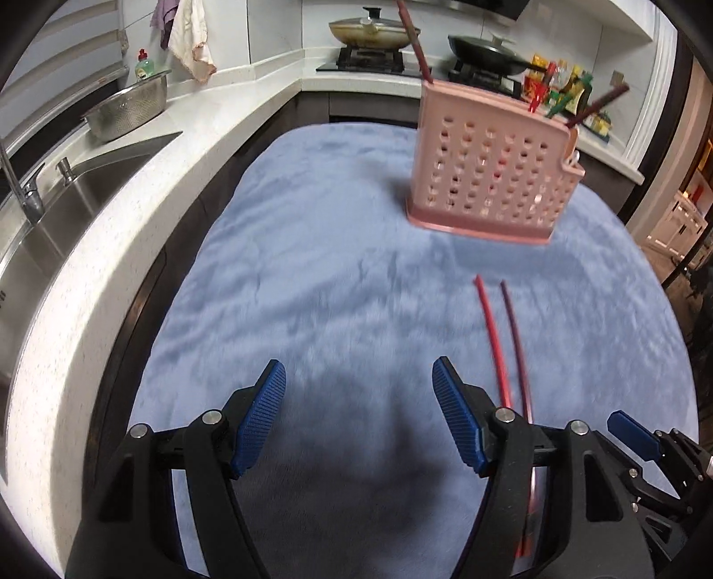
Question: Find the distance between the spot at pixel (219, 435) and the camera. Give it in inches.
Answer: 2.6 inches

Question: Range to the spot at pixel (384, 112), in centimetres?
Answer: 64.7 centimetres

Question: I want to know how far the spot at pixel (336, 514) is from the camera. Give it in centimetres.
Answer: 12.2 centimetres

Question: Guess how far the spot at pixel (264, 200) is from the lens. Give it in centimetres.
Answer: 29.5 centimetres

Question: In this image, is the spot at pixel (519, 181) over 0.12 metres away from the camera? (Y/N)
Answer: Y

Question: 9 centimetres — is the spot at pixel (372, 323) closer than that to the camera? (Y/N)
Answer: N

